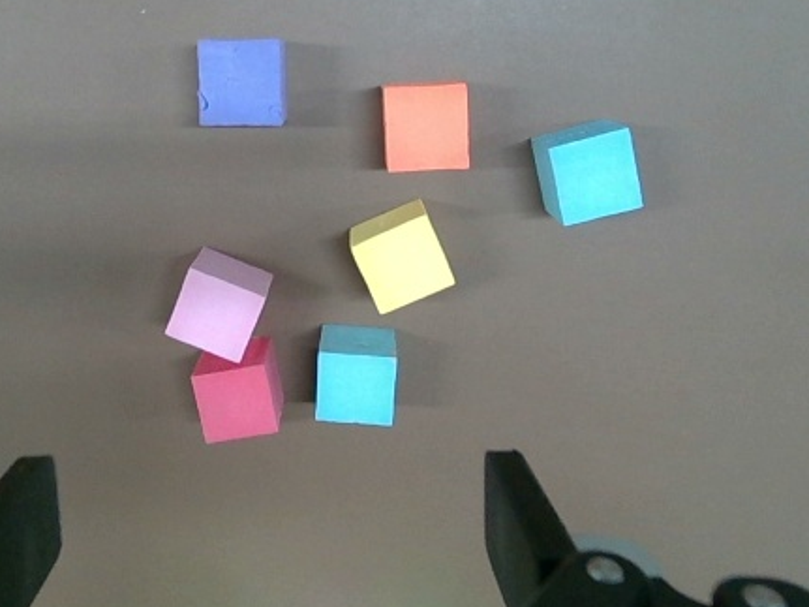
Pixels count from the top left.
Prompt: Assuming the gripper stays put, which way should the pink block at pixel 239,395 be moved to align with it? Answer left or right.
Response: right

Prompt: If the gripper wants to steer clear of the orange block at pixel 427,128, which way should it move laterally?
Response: left

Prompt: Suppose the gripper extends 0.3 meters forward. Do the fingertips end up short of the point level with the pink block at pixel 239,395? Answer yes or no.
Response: yes

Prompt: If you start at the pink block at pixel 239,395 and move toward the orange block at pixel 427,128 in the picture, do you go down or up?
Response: up

